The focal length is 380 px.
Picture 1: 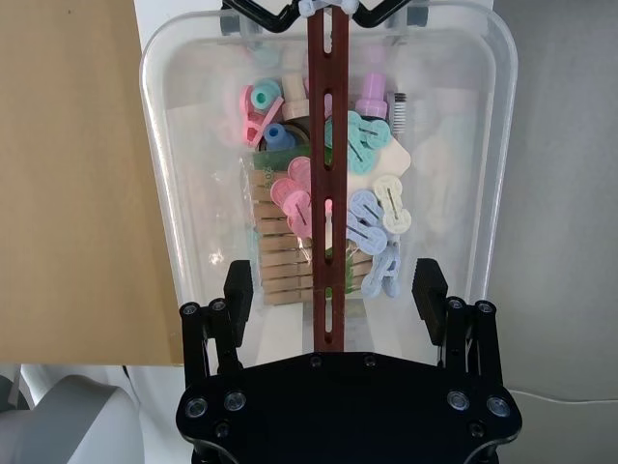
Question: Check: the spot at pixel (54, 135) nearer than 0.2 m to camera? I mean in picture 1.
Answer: no

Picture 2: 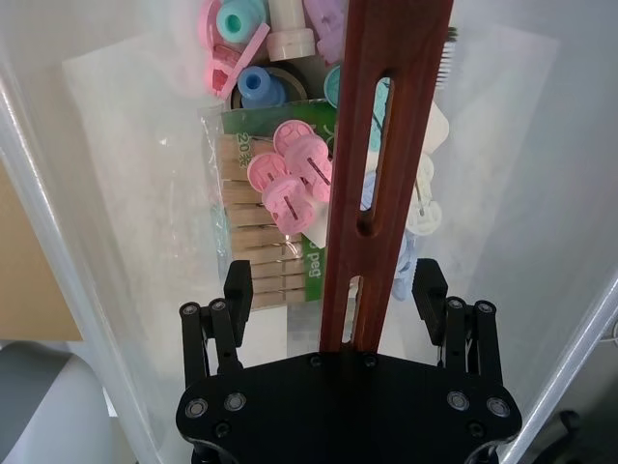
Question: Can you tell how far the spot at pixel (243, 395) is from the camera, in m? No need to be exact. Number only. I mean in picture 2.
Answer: 0.11

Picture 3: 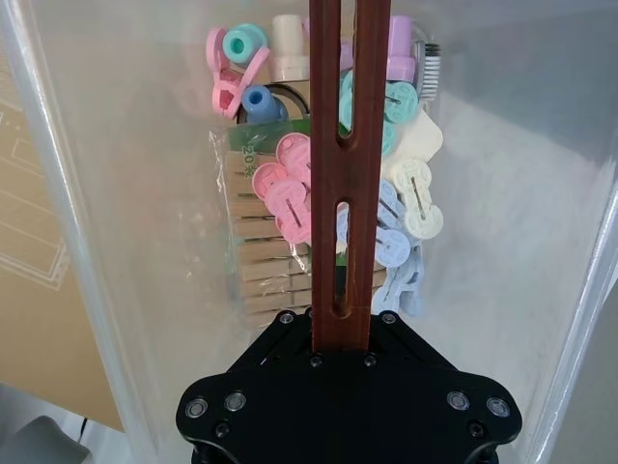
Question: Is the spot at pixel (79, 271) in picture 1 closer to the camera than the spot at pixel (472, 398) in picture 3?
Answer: no

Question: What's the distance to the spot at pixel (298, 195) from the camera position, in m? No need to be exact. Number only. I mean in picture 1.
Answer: 0.31

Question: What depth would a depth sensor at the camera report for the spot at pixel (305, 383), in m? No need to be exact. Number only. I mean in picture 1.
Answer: 0.11

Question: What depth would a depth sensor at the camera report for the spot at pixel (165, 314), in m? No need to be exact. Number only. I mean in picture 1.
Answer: 0.47

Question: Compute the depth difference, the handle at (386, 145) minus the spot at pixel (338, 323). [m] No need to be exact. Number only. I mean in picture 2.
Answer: -0.03

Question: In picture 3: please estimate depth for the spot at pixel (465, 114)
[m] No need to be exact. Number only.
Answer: 0.35

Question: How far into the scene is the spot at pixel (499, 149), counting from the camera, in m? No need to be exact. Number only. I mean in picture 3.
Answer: 0.36

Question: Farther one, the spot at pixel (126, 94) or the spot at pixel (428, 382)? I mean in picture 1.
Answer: spot at pixel (126, 94)

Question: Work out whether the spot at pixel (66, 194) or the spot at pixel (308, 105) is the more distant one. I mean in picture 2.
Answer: spot at pixel (308, 105)

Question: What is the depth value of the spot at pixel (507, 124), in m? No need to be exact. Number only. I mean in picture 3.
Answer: 0.35

